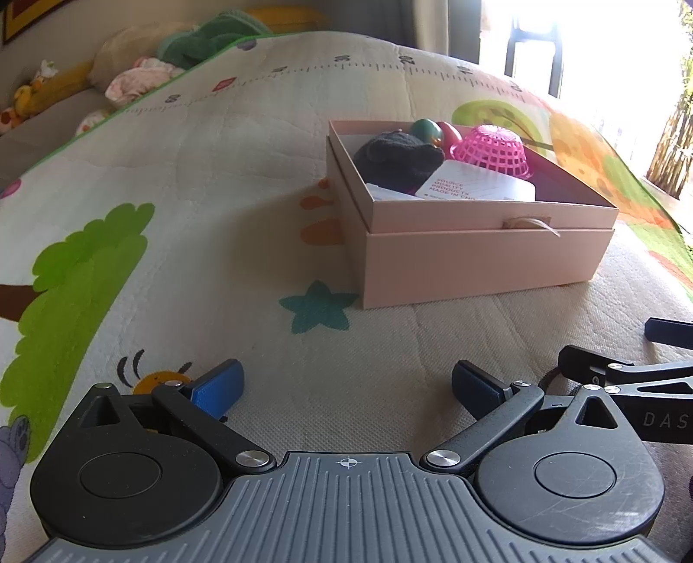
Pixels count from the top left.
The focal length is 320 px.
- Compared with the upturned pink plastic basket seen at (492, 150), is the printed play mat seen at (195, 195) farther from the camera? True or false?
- True
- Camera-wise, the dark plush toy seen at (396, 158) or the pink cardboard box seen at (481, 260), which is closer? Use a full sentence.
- Of the dark plush toy seen at (396, 158) and the pink cardboard box seen at (481, 260), the one in front from the camera's view is the pink cardboard box.
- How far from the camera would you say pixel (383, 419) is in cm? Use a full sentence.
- From where the picture was taken, pixel (383, 419) is about 13.5 cm away.
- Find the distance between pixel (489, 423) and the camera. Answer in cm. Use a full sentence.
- The camera is separated from pixel (489, 423) by 7.3 cm.
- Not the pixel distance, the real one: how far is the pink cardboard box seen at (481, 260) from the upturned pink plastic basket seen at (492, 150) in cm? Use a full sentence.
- The pink cardboard box seen at (481, 260) and the upturned pink plastic basket seen at (492, 150) are 12.9 cm apart.
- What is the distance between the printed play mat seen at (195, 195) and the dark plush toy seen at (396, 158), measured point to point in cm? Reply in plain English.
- Straight-line distance, the printed play mat seen at (195, 195) to the dark plush toy seen at (396, 158): 21.3 cm.
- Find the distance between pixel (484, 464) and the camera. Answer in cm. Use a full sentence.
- Pixel (484, 464) sits 5.6 cm from the camera.
